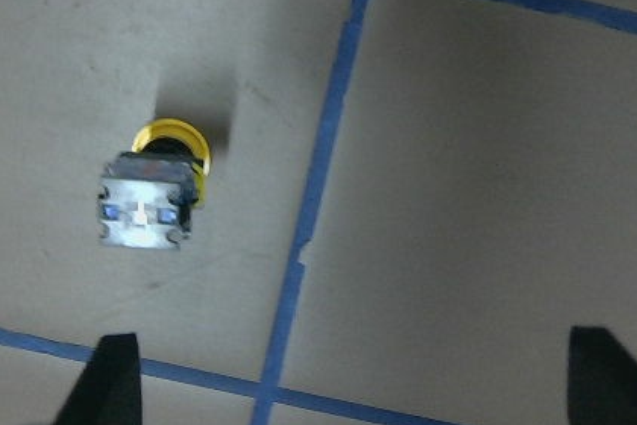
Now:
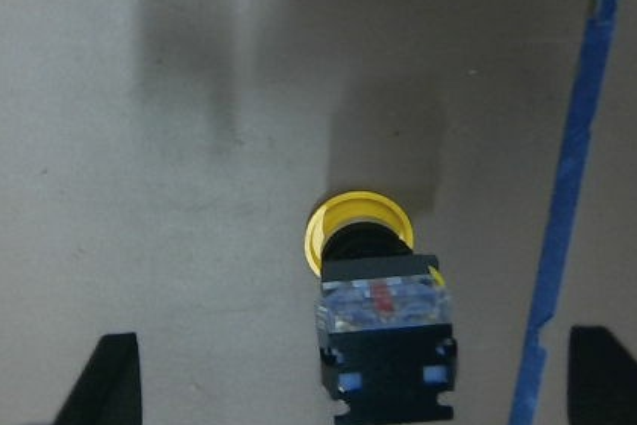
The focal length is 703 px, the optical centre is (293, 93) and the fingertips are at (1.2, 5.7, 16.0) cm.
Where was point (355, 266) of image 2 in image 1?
[144, 154]
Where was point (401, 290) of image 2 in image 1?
[164, 166]
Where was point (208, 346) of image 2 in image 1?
[56, 222]
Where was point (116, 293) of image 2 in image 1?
out of view
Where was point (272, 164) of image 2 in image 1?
[116, 90]
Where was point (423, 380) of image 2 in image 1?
[161, 220]
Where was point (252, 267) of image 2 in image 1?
[93, 166]
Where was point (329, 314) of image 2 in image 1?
[112, 173]
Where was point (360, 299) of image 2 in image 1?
[133, 166]
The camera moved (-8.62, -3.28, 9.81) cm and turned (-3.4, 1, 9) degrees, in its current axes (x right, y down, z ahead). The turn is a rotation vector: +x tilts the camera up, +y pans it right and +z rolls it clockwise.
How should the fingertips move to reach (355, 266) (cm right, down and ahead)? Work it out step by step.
Match in image 1: (144, 154)
Lens distortion: small
Corrected for the turn = (144, 154) rotated by (3.4, -1, -9) degrees = (140, 136)
Parallax in x = 140 - 355 = -215 px
Pixels from centre = 140 - 293 = -153 px
Depth = (focal length * move right - pixels from centre * move ahead) / parallax = (703 * (-8.62) - (-153) * 9.81) / (-215) = (-6059.86 - (-1500.93)) / (-215) = -4558.93 / (-215) = 21.2 cm
Right of the camera = (x - centre x) * depth / focal length = (355 - 293) * 21.2 / 703 = 1.9 cm
Down from the camera = (y - centre y) * depth / focal length = (266 - 93) * 21.2 / 703 = 5.2 cm
From the fingertips = (right, down, depth) - fingertips = (1.9, 5.2, 21.2) - (1.2, 5.7, 16.0) = (0.7, -0.5, 5.2) cm
Between the fingers? no
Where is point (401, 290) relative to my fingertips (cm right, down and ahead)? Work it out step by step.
Match in image 1: (164, 166)
Lens distortion: small
Corrected for the turn = (164, 166) rotated by (3.4, -1, -9) degrees = (162, 145)
Parallax in x = 162 - 401 = -239 px
Pixels from centre = 162 - 293 = -131 px
Depth = (focal length * move right - pixels from centre * move ahead) / parallax = (703 * (-8.62) - (-131) * 9.81) / (-239) = (-6059.86 - (-1285.11)) / (-239) = -4774.75 / (-239) = 20.0 cm
Right of the camera = (x - centre x) * depth / focal length = (401 - 293) * 20.0 / 703 = 3.1 cm
Down from the camera = (y - centre y) * depth / focal length = (290 - 93) * 20.0 / 703 = 5.6 cm
From the fingertips = (right, down, depth) - fingertips = (3.1, 5.6, 20.0) - (1.2, 5.7, 16.0) = (1.9, -0.1, 4.0) cm
Between the fingers? no
